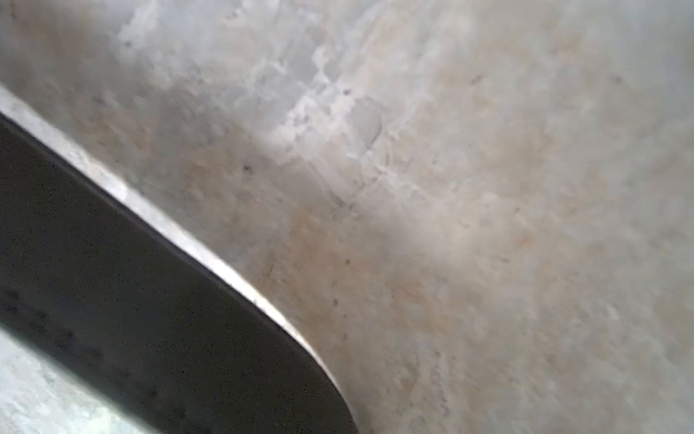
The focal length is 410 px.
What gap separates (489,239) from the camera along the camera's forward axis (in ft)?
0.261

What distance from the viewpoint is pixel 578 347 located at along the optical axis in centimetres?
8.1

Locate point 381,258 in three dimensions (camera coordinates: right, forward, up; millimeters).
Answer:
(7, 85, -8)

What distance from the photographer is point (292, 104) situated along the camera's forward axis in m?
0.081

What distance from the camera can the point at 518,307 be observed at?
0.268 feet

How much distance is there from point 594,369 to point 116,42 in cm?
11.5

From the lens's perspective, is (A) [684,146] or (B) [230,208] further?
(B) [230,208]

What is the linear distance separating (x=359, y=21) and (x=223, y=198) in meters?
0.043

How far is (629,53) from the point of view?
6.7 cm

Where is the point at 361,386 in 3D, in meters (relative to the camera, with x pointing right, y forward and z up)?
(0.003, 0.094, -0.036)

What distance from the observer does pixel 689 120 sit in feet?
0.221

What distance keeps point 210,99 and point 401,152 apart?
0.040 meters

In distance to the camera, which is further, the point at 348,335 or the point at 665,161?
the point at 348,335

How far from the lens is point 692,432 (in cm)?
8.0

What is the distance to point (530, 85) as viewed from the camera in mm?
71

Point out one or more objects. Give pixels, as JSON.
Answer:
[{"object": "strap", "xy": [68, 237]}]
